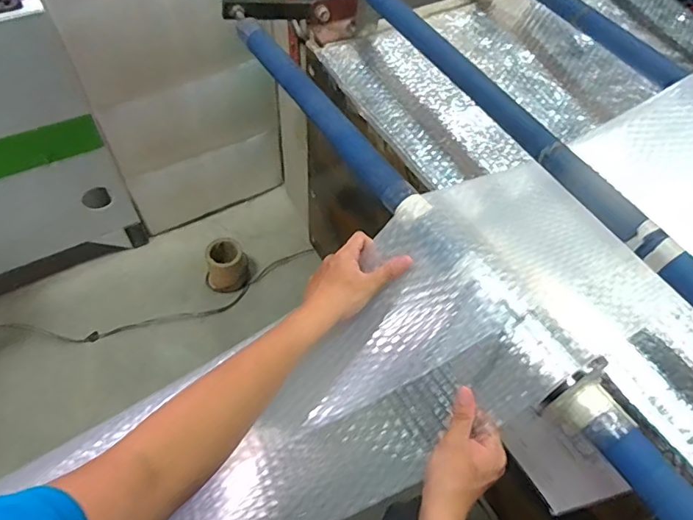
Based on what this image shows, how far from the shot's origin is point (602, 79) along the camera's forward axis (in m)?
0.839

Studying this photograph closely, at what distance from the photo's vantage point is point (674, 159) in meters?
0.618

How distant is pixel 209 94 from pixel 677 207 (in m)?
1.088

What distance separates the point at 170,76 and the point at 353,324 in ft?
3.074

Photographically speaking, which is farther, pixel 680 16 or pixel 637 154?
pixel 680 16

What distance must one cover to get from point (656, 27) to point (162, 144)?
1160 millimetres

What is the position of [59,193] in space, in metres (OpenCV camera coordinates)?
(-0.725, -0.169, 1.265)

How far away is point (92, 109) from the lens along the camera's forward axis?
3.780ft

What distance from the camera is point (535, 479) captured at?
2.464ft

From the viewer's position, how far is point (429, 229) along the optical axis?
0.527 meters

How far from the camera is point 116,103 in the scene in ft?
3.856

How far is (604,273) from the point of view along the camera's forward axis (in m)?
0.621

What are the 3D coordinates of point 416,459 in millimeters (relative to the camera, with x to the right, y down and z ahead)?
(68, 193, 486)

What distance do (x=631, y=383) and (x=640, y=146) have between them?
0.297 m

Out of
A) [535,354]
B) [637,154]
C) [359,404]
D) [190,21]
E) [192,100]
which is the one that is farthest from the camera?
[192,100]

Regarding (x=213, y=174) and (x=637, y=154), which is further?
(x=213, y=174)

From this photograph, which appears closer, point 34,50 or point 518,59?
point 518,59

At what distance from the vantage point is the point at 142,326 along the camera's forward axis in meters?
1.365

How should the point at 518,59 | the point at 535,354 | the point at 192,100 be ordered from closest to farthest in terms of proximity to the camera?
the point at 535,354
the point at 518,59
the point at 192,100

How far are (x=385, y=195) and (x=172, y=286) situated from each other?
1.062 m

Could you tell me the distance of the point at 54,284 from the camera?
4.695 feet

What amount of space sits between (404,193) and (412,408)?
230mm

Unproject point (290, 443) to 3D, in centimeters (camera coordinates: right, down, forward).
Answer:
(-5.8, 19.2, 52.4)
